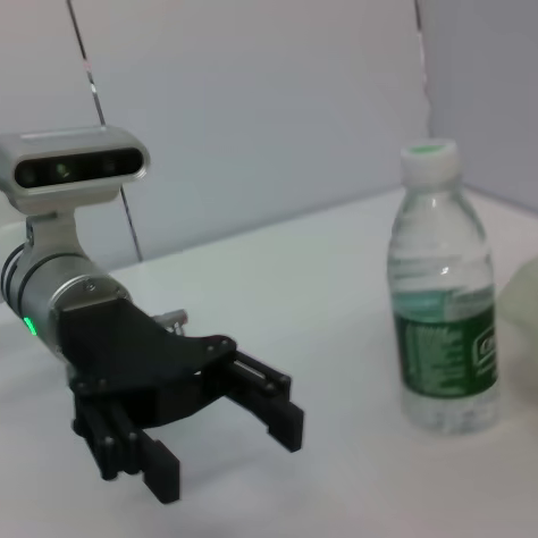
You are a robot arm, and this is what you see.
### Along whichever side is longest, how long is the bottle? A rough figure will do. Spell it out.
eighteen centimetres

### what is distance of the bottle to the camera
A rough figure will do. Spell it out.
forty centimetres

